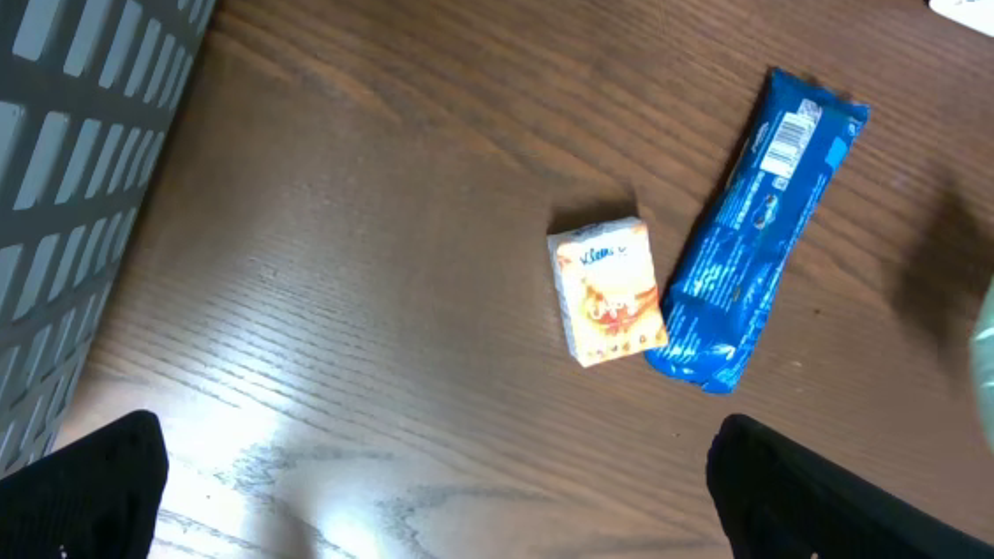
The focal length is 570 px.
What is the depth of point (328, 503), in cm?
33.8
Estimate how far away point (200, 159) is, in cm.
30.8
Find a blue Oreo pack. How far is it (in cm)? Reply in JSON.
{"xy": [718, 302], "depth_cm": 33.0}
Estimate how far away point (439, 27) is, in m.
0.32
